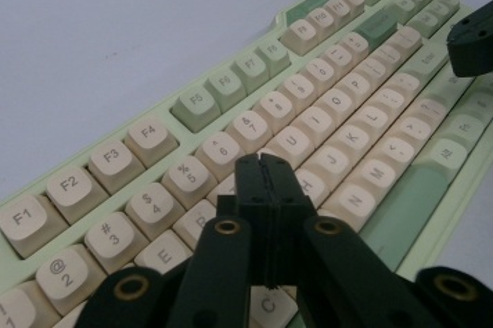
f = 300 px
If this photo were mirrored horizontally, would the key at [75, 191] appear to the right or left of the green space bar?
right

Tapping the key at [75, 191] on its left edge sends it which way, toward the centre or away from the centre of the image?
toward the centre

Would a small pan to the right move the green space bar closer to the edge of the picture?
no

